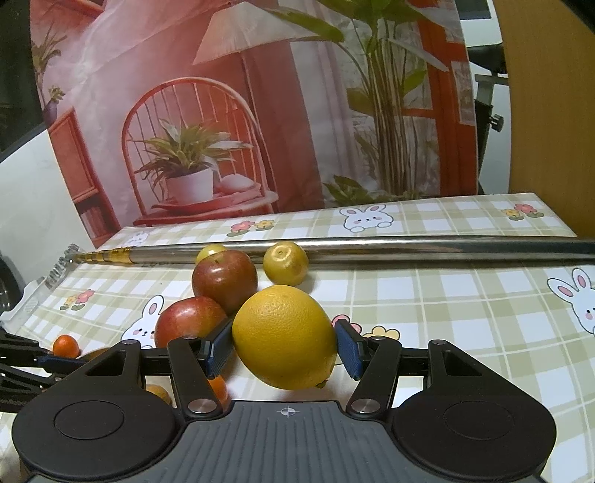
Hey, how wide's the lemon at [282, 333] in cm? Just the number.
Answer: 4.6
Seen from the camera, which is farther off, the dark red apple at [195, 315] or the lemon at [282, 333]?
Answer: dark red apple
